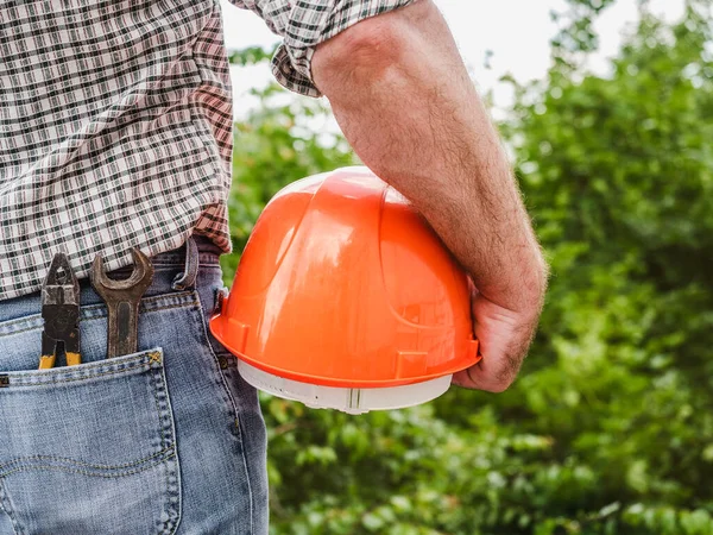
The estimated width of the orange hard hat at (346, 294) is 21.1 cm.
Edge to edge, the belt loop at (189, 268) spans 1.2 cm.
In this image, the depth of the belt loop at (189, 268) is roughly 98.7 cm.
